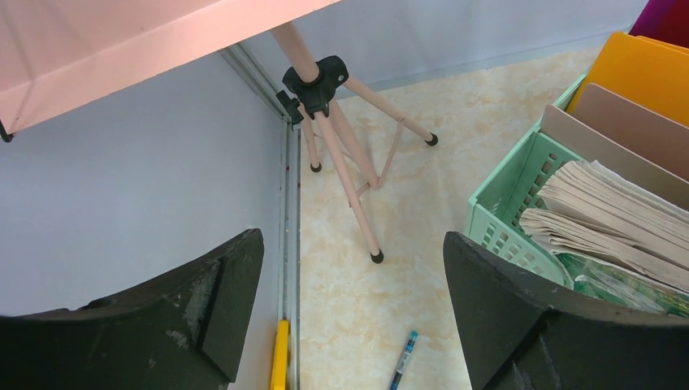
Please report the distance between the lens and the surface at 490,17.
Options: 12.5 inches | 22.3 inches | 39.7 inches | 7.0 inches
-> 22.3 inches
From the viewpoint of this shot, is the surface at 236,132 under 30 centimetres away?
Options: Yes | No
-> No
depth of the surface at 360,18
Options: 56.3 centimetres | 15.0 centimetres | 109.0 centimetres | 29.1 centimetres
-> 56.3 centimetres
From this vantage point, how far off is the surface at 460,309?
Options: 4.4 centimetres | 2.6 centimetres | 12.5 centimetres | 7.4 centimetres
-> 12.5 centimetres
